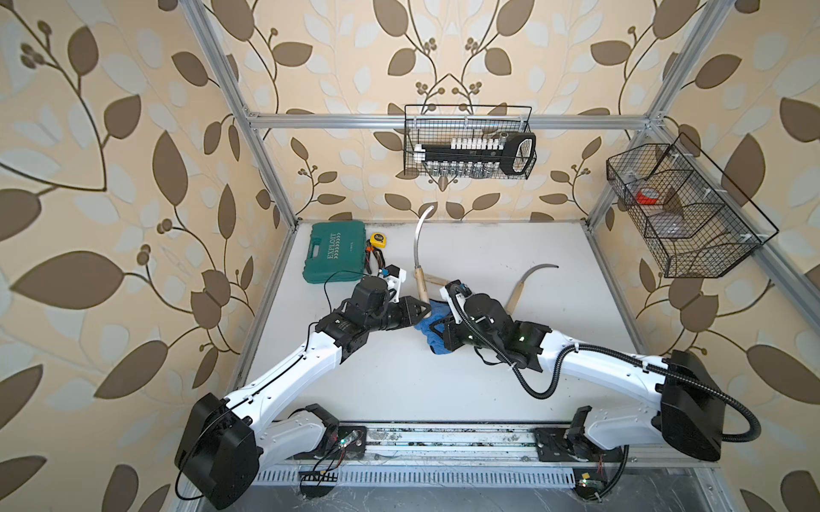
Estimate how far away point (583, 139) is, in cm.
99.1
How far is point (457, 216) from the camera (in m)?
1.25
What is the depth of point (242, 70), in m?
0.85
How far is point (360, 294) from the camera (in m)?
0.61
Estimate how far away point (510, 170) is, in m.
0.90
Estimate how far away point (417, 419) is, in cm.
79.4
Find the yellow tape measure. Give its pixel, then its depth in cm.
(378, 239), 114.6 cm
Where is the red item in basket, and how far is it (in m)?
(641, 199), 0.828 m
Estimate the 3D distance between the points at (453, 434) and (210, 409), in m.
0.56
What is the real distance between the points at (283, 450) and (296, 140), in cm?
85.6
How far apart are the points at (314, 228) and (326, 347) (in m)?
0.71
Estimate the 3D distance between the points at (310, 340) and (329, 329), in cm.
4.0
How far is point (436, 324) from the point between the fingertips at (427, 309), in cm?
4.6
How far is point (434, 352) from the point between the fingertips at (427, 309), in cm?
11.7
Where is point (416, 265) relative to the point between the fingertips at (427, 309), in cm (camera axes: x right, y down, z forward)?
-2.9, -11.0, 3.3
